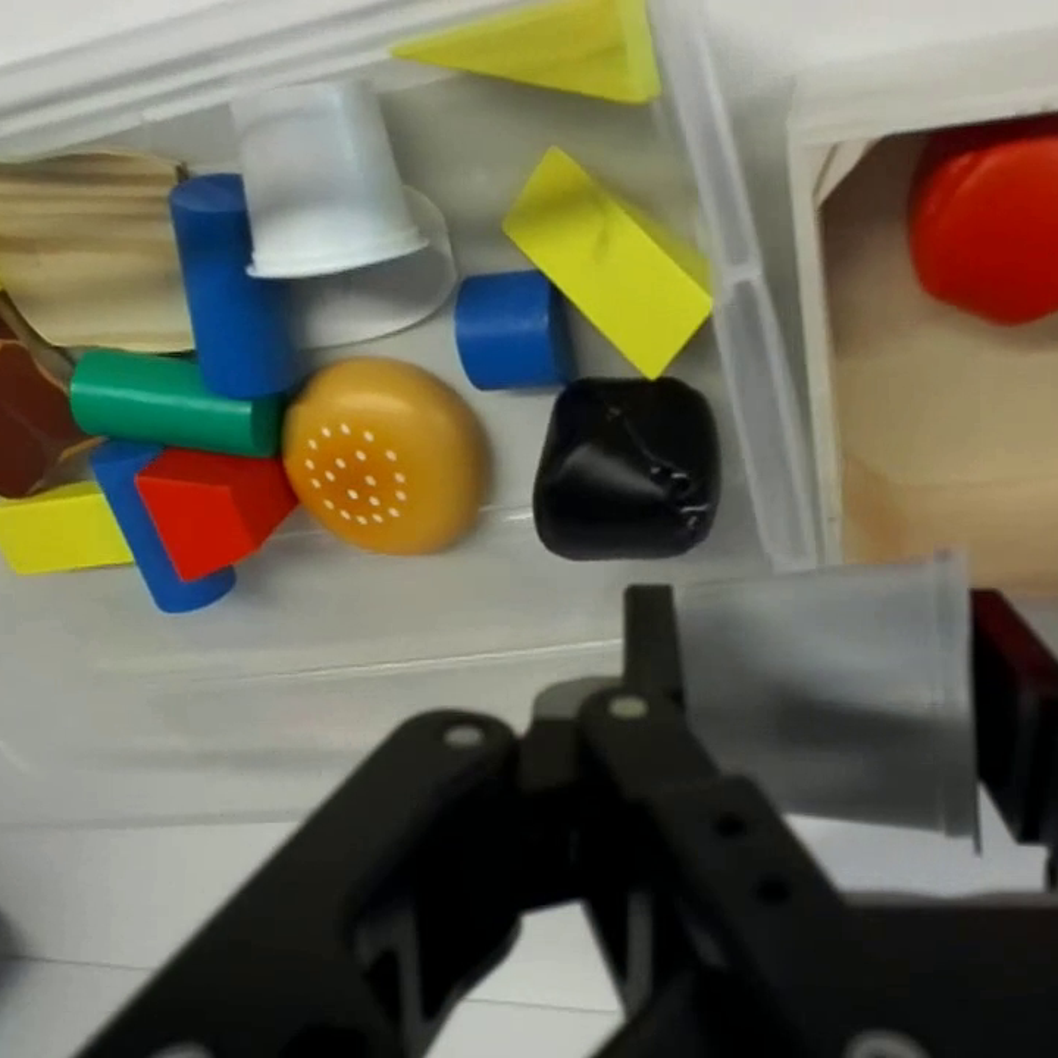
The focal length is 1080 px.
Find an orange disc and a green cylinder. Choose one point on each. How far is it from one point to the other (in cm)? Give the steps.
Orange disc: pixel (385, 443), depth ~ 34.1 cm
Green cylinder: pixel (137, 394), depth ~ 34.2 cm
Difference across the image ~ 8.0 cm
Depth difference = 34.2 - 34.1 = 0.1 cm
Total distance = sqrt(difference across the image**2 + depth difference**2) = sqrt(8.0**2 + 0.1**2) = 8.0 cm
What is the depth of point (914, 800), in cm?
15.6
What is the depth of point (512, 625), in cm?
40.2
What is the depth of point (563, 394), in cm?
32.0
